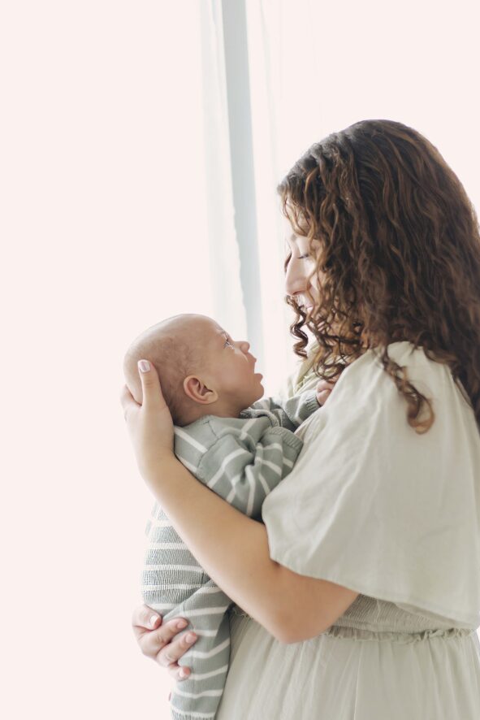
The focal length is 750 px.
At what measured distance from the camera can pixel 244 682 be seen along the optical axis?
1103mm

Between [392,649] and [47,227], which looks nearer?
[392,649]

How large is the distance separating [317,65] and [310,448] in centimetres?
143

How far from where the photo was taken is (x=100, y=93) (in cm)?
163

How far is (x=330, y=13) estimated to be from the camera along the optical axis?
2130 mm

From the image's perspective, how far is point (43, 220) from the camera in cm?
152

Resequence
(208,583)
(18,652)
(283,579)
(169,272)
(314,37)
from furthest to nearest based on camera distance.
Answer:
1. (314,37)
2. (169,272)
3. (18,652)
4. (208,583)
5. (283,579)

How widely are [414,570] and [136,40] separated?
1.32 m

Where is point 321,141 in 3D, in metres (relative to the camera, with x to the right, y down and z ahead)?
(0.13, -0.34, 1.18)

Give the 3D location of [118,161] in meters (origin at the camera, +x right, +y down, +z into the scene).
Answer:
(-0.27, -0.43, 1.65)

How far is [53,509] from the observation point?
150cm

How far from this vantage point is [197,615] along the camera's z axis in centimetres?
112

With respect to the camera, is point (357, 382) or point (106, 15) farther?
point (106, 15)

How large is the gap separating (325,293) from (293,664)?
0.55m

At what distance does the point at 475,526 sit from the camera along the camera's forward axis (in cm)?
97

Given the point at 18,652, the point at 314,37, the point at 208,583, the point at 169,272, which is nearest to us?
the point at 208,583

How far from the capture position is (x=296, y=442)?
1.12 m

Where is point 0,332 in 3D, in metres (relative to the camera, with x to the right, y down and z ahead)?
(-0.47, -0.05, 1.46)

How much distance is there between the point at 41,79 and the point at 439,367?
1034mm

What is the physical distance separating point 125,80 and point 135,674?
1.28 m

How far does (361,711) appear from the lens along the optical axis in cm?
103

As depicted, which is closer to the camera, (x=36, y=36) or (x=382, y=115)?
(x=36, y=36)

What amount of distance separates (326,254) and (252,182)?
0.96m
